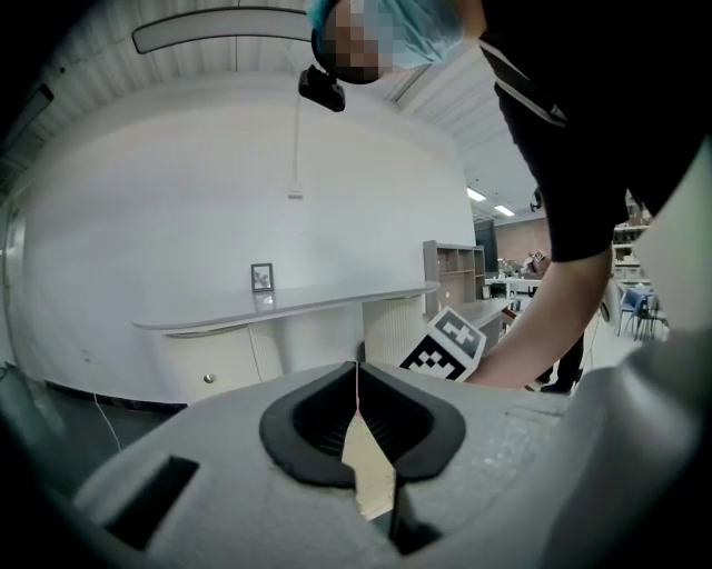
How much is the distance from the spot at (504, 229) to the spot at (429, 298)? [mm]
approx. 6358 mm

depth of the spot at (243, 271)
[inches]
approx. 31.8 in

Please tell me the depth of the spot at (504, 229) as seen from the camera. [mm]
approx. 4846 mm

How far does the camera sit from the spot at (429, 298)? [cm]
approx. 134.2 cm

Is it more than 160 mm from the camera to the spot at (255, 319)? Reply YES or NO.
YES

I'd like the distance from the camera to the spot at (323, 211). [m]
approx. 0.988 m

